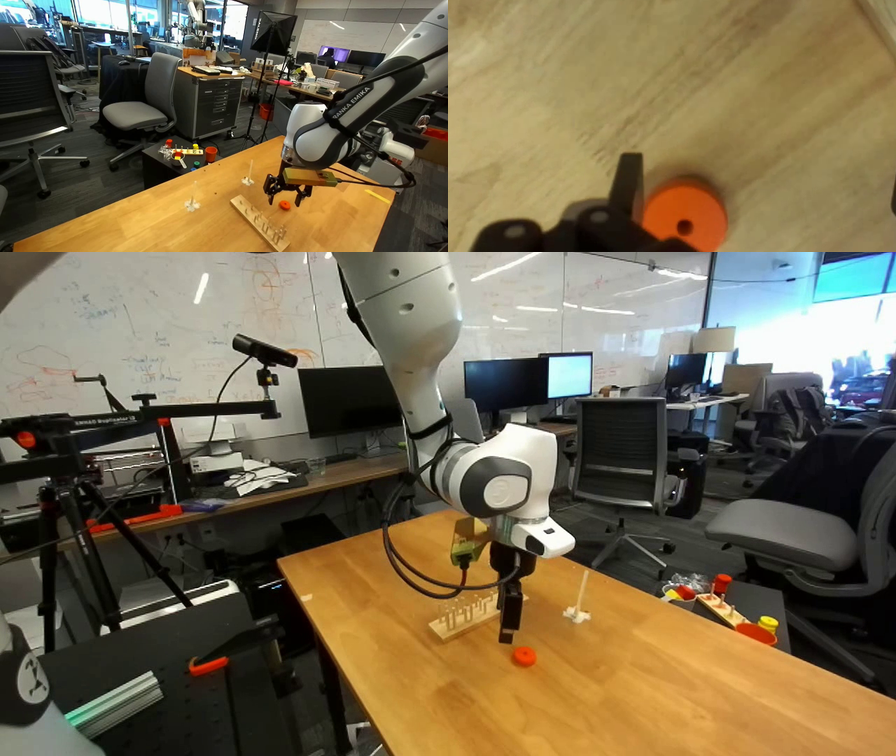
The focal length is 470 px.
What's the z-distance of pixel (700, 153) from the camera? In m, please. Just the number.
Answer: 0.204
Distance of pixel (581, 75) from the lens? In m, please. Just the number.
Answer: 0.197
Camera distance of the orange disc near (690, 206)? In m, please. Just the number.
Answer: 0.198
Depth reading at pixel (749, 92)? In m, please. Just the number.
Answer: 0.197
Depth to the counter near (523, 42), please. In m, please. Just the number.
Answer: 0.194
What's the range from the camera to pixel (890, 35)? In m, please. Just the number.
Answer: 0.179
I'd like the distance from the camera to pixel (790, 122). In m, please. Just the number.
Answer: 0.199
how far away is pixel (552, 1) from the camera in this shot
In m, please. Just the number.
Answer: 0.189
